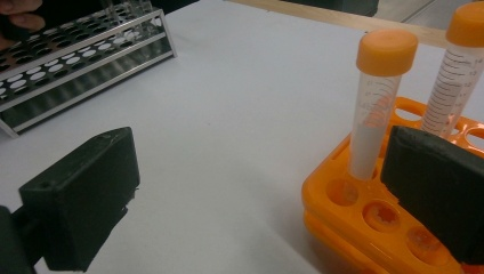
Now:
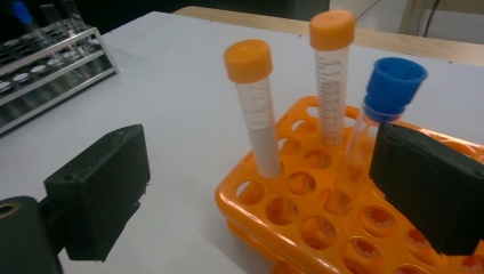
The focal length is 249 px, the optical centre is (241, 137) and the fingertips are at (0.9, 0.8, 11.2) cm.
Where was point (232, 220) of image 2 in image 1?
[319, 220]
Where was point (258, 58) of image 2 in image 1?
[404, 51]
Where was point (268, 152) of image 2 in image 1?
[371, 153]
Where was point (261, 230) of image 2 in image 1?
[359, 235]
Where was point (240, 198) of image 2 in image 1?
[330, 197]
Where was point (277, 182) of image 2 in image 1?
[372, 185]
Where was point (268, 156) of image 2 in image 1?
[369, 158]
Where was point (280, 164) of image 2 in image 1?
[375, 167]
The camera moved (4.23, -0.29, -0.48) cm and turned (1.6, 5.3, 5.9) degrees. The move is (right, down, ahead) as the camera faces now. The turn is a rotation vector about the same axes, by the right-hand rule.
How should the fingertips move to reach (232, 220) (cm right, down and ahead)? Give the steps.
Match in image 1: (319, 220)
Lens distortion: small
With the camera's turn undone = (319, 220) rotated by (-1.6, -5.3, -5.9) degrees = (303, 218)
Shift in x = 303 - 232 = 71 px
Pixels from centre = 303 - 241 = 62 px
Depth = (focal length × move right - pixels from centre × move ahead) / shift = (249 × 4.23 - 62 × (-0.48)) / 71 = (1053.27 - (-29.76)) / 71 = 1083.03 / 71 = 15.3 cm
Right of the camera = (x - centre x) × depth / focal length = (232 - 241) × 15.3 / 249 = -0.6 cm
Down from the camera = (y - centre y) × depth / focal length = (220 - 137) × 15.3 / 249 = 5.1 cm
From the fingertips = (right, down, depth) - fingertips = (-0.6, 5.1, 15.3) - (0.9, 0.8, 11.2) = (-1.5, 4.3, 4.1) cm
If I closed now, would that point be between the fingertips? no
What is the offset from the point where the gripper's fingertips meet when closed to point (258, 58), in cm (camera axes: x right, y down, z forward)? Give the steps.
Match in image 1: (404, 51)
Lens distortion: small
With the camera's turn undone = (404, 51) rotated by (-1.6, -5.3, -5.9) degrees = (363, 49)
Shift in x = 363 - 258 = 105 px
Pixels from centre = 363 - 241 = 122 px
Depth = (focal length × move right - pixels from centre × move ahead) / shift = (249 × 4.23 - 122 × (-0.48)) / 105 = (1053.27 - (-58.56)) / 105 = 1111.83 / 105 = 10.6 cm
Right of the camera = (x - centre x) × depth / focal length = (258 - 241) × 10.6 / 249 = 0.7 cm
Down from the camera = (y - centre y) × depth / focal length = (58 - 137) × 10.6 / 249 = -3.4 cm
From the fingertips = (right, down, depth) - fingertips = (0.7, -3.4, 10.6) - (0.9, 0.8, 11.2) = (-0.2, -4.2, -0.6) cm
If I closed now, would that point be between the fingertips? no
